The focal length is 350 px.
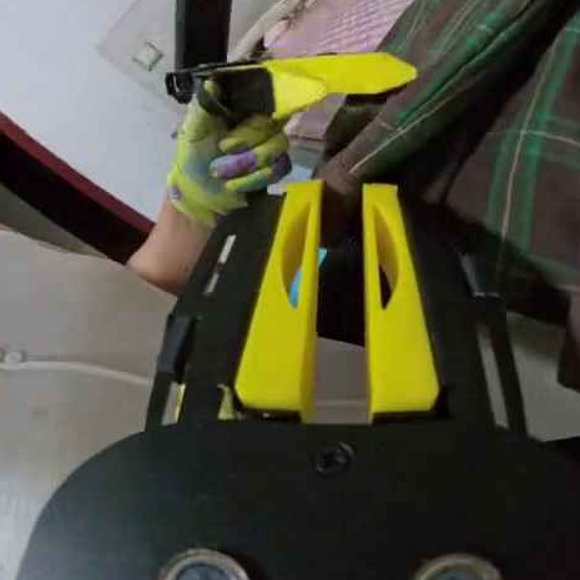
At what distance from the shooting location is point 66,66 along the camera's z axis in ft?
3.58

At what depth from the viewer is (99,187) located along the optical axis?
1374 mm

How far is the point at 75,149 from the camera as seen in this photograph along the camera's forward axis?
1266 millimetres

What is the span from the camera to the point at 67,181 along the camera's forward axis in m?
1.31

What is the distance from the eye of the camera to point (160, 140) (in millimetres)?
1367

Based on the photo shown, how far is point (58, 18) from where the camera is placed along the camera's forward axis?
97.4 cm

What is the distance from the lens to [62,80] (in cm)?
111.2

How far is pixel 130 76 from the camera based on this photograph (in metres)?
1.20
